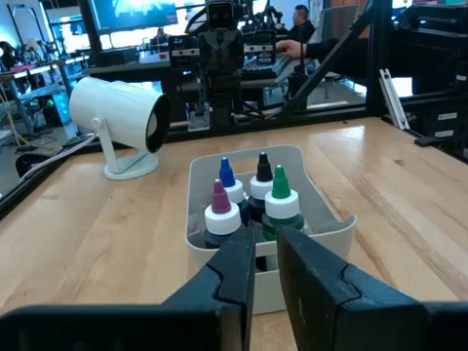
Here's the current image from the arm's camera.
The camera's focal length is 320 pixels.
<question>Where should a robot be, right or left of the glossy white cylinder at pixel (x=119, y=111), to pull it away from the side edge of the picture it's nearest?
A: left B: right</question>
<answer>B</answer>
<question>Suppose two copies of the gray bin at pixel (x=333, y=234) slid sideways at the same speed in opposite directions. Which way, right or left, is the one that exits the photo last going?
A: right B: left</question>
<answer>B</answer>
